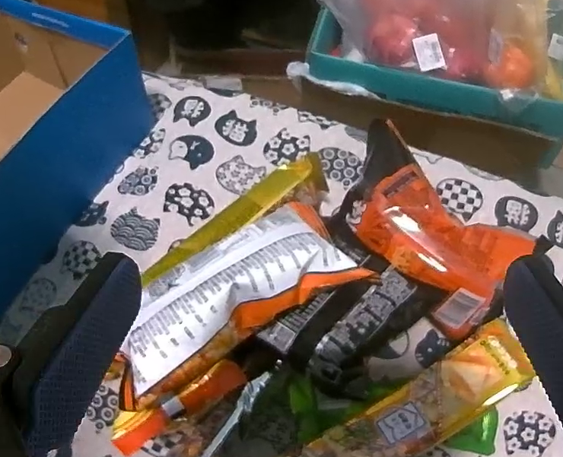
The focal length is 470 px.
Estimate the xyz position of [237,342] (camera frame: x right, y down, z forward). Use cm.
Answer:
(-2.4, 6.3, 25.1)

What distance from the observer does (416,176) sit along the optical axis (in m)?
0.31

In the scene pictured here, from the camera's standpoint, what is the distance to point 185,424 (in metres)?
0.27

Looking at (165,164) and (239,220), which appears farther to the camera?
(165,164)

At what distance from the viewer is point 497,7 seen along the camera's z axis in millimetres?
438

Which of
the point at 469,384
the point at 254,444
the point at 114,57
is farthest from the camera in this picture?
the point at 114,57

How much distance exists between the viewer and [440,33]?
46.4 cm

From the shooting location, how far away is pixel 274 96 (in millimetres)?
775

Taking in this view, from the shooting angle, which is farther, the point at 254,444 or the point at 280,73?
the point at 280,73

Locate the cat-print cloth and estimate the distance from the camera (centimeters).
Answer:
[222,141], 40.7 centimeters

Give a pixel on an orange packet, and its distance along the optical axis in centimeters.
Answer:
(411, 226), 29.8 centimeters

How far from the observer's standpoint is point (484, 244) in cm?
28.9

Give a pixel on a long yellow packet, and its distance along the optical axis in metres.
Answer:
(366, 446), 0.233 metres

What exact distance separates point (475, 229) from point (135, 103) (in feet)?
0.96

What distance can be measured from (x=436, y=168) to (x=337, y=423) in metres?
0.23

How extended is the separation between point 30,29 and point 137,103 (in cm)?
16.6

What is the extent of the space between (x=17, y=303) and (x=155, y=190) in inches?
6.00

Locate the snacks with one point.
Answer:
[313, 310]

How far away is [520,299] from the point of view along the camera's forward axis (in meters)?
0.10

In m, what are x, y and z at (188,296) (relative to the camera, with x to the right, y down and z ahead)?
(-0.048, 0.036, 0.237)

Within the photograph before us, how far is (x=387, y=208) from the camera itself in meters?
0.30
